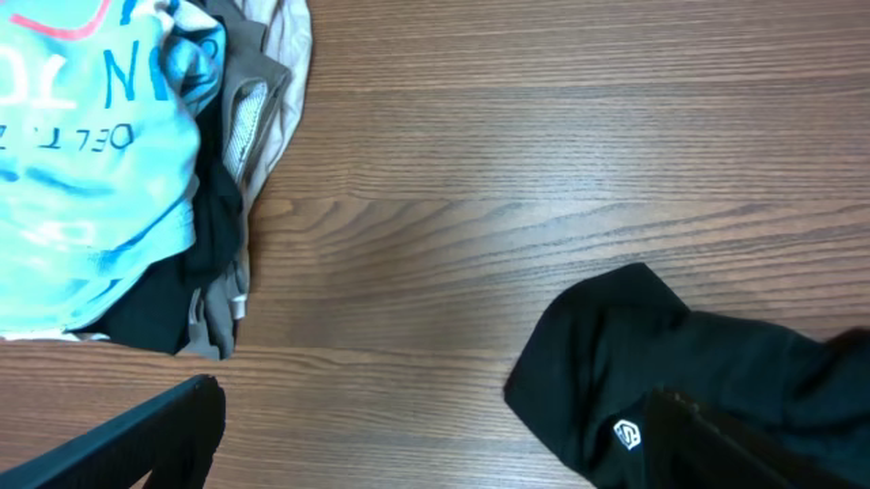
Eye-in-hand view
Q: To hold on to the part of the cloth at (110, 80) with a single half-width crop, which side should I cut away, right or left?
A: Right.
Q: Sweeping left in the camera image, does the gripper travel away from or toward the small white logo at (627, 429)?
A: Away from.
